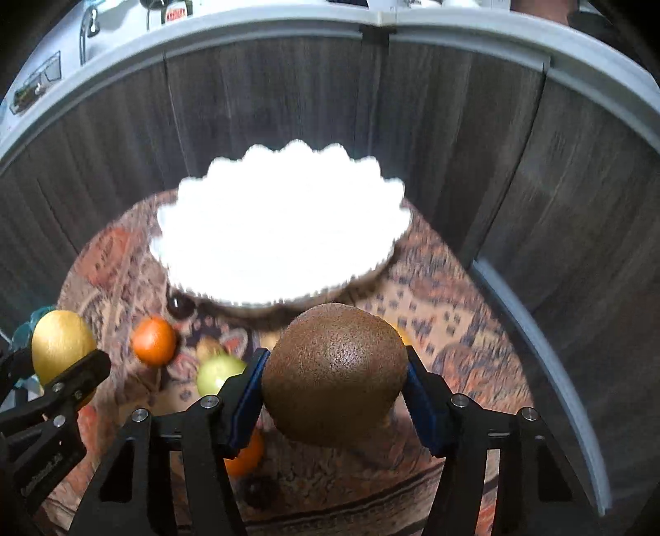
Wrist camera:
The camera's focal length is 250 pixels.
The image puts point <218, 339> at a depth of 8.7 inches.
Relative to the camera, point <373, 140> sits at a depth of 21.8 inches.
In this image, the depth of point <324, 75> is roughly 15.7 inches.
Point <267, 138> is more remote from the camera than point <500, 262> by 5.4 inches.
Point <153, 383> sits 7.2 inches from the camera.
The distance between the lens and point <193, 164> is 17.5 inches.
The direct distance between point <267, 138> and point <153, 383> works out to 19.8 inches.
